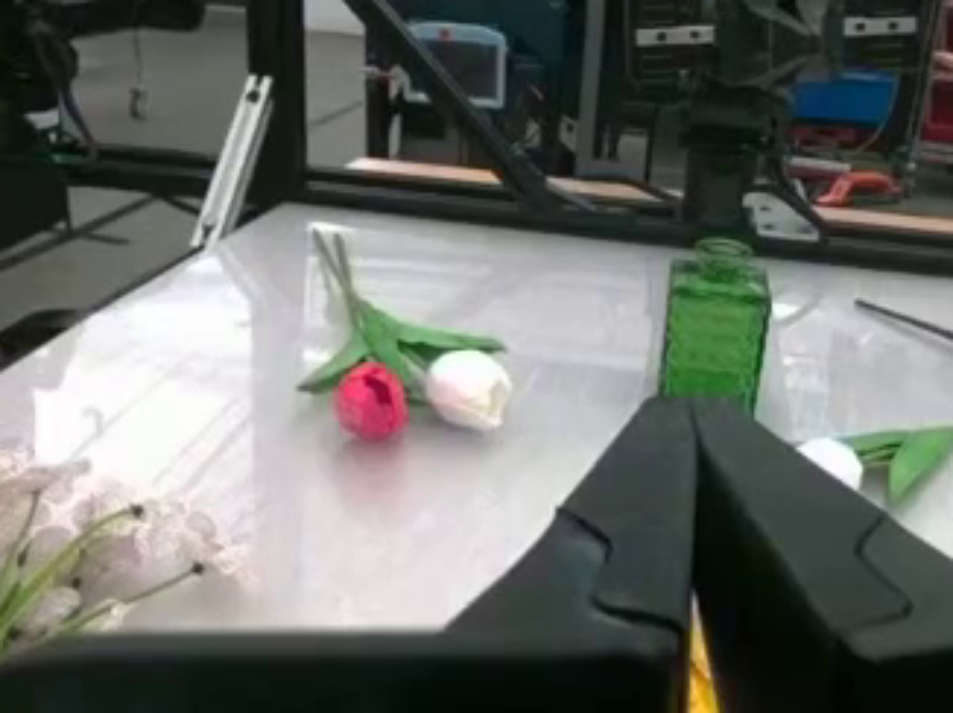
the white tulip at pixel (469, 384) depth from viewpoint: 18 in.
